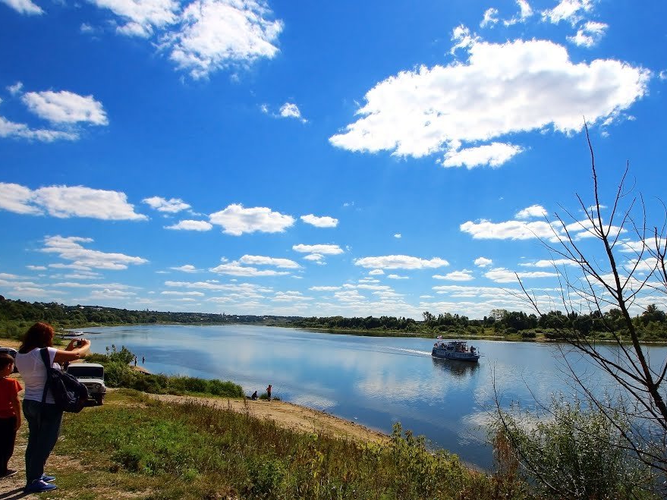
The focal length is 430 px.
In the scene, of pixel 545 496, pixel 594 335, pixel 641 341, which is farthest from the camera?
pixel 545 496

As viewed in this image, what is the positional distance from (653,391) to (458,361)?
7653 centimetres

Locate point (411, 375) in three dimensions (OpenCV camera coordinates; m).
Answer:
(10.20, 16.48, 57.15)

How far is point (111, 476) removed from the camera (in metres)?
6.65

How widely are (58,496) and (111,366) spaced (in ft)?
89.3

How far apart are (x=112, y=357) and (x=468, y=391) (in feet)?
111

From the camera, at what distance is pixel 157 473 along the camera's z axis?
7106mm

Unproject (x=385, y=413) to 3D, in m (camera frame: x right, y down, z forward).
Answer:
(4.06, 13.03, 34.48)

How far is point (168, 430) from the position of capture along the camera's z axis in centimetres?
1091

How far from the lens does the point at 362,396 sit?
41792mm

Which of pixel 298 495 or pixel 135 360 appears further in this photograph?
pixel 135 360

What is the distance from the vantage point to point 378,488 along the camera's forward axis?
7.58 metres

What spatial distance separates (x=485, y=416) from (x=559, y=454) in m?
25.2

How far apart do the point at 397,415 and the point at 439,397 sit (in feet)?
28.0

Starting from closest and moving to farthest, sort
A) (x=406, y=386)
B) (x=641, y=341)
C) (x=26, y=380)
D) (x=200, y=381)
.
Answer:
(x=641, y=341)
(x=26, y=380)
(x=200, y=381)
(x=406, y=386)

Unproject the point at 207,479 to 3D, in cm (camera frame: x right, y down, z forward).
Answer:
(-204, 370, 693)

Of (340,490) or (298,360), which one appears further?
(298,360)

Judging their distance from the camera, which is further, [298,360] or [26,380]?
[298,360]

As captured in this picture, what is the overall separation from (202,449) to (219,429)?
14.1ft

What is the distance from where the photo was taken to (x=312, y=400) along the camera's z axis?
39.6 meters

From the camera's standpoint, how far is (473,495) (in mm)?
8303

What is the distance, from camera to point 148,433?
32.6ft

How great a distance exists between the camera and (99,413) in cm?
1392
